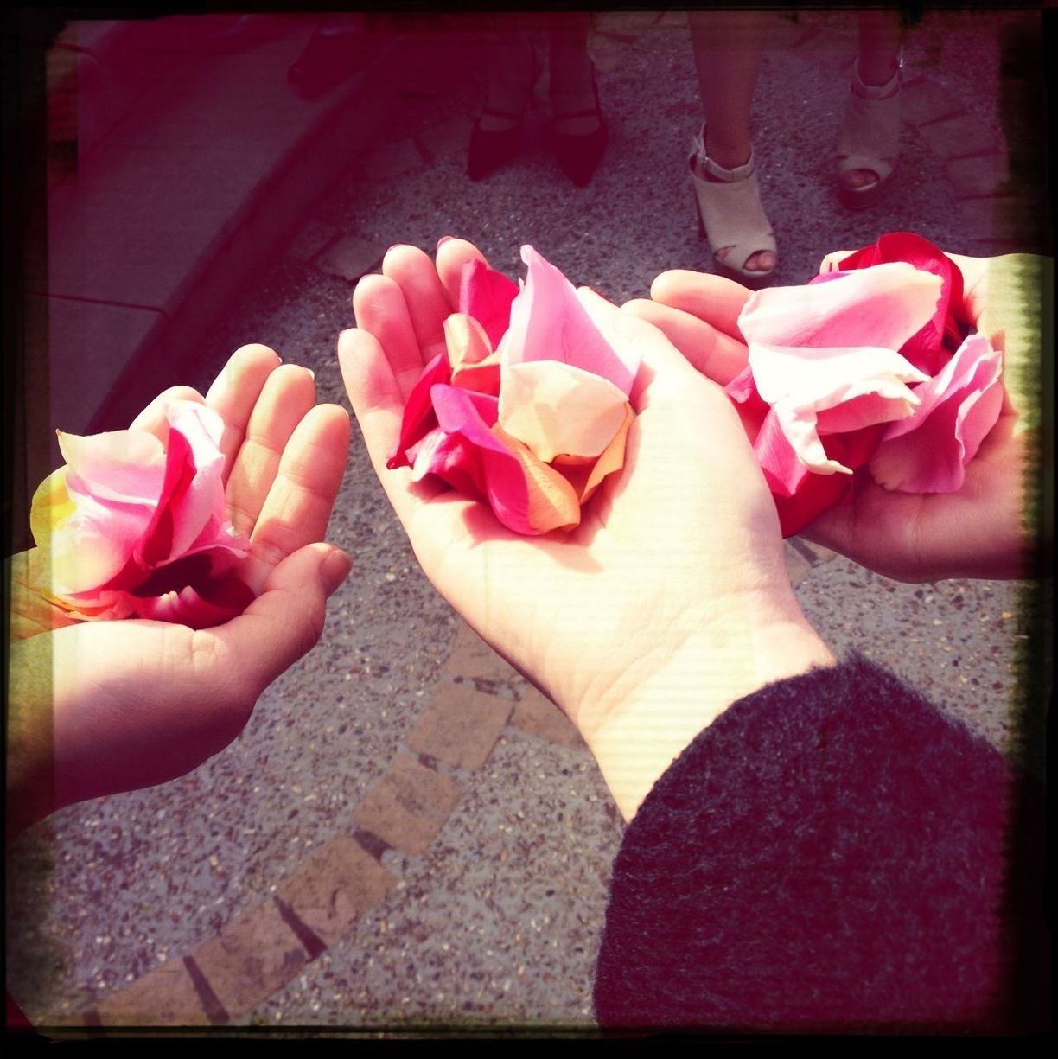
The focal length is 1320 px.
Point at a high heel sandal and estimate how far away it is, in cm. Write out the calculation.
Position in the image: (732, 216)
Endpoints: (702, 130), (755, 288)
Apparent size = sqrt((755 - 702)^2 + (288 - 130)^2) = 167 px
Real size ≈ 19.0 cm
Depth = focal length * real size / apparent size = 1320 * 19.0 / 167 = 150.2 cm
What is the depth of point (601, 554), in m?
1.009
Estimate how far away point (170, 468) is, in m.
0.992
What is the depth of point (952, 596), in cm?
129.2
